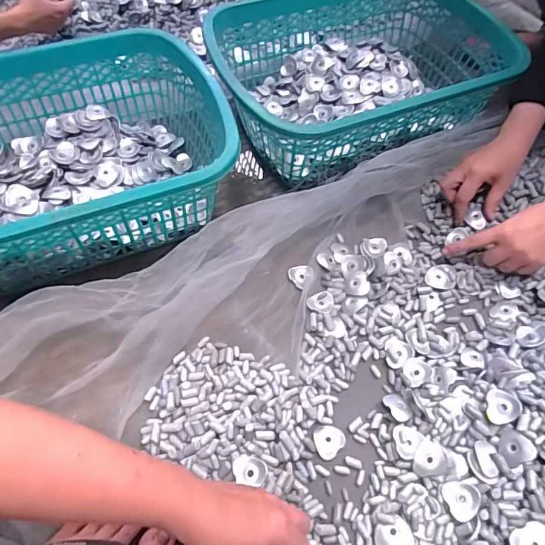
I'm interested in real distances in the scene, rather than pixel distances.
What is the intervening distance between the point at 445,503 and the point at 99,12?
42.69 inches

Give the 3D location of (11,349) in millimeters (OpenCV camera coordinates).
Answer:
(-301, 88, 531)

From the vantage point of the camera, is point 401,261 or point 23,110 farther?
point 23,110

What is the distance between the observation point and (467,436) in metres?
0.494

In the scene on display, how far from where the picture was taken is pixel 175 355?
0.555m

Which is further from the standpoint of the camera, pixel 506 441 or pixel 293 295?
pixel 293 295

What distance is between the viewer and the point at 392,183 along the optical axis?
25.53 inches

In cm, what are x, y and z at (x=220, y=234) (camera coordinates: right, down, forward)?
(-6.6, -4.8, 57.8)

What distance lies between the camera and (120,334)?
580mm

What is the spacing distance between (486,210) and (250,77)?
0.478 meters

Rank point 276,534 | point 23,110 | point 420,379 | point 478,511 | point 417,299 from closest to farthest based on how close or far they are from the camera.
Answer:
point 276,534, point 478,511, point 420,379, point 417,299, point 23,110

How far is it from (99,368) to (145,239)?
7.23 inches

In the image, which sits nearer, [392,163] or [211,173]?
[211,173]

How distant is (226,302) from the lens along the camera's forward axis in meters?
0.573

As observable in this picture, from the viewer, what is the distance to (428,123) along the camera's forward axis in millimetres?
687

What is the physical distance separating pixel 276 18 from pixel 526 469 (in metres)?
0.739

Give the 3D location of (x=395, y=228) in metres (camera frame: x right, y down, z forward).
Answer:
(0.182, -0.065, 0.664)

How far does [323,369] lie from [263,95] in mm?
524

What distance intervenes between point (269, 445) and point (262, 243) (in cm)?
25.0

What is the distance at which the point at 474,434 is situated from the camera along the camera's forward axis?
19.38 inches

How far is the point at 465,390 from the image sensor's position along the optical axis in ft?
1.704

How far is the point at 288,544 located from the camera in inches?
14.93

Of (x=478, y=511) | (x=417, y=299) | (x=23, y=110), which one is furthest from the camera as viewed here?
(x=23, y=110)
